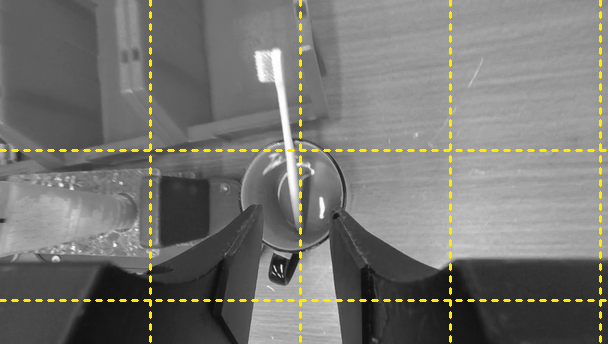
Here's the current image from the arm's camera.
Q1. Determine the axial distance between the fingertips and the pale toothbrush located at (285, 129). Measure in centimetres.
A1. Approximately 9.3 cm.

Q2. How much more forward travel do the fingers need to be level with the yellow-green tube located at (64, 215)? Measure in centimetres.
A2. Approximately 3.3 cm.

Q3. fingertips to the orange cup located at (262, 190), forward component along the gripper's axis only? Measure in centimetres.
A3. Approximately 8.3 cm.

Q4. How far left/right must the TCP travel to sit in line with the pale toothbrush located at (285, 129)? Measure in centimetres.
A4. 0.8 cm to the left.

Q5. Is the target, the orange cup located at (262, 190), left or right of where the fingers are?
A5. Left.

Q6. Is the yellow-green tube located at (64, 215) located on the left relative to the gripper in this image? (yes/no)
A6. Yes.

